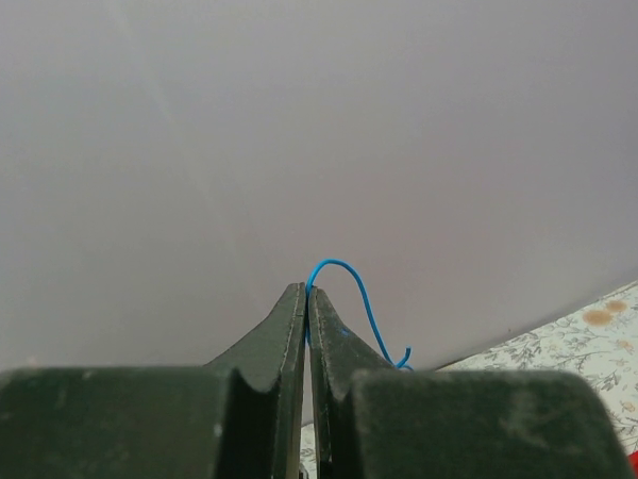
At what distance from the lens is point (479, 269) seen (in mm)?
652

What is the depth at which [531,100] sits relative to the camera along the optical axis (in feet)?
1.848

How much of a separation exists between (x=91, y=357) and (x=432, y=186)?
53.1 centimetres

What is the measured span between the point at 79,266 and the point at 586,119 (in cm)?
71.6

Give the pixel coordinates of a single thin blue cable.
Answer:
(367, 308)

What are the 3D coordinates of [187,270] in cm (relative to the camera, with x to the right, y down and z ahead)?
(-17.5, 4.2, 55.1)

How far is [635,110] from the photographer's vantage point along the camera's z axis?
60.5cm

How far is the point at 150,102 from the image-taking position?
466mm

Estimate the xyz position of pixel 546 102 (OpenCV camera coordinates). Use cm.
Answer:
(30.9, -18.6, 57.0)

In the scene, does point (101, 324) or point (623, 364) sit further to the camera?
point (623, 364)

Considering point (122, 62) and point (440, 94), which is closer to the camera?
point (122, 62)

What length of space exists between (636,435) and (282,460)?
632mm

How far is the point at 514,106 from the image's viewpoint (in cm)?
56.2

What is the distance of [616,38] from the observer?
21.92 inches

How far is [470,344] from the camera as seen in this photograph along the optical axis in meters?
0.707

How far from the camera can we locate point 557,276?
0.692 m

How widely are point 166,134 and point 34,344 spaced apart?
0.341 m

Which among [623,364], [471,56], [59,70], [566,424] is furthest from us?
[623,364]
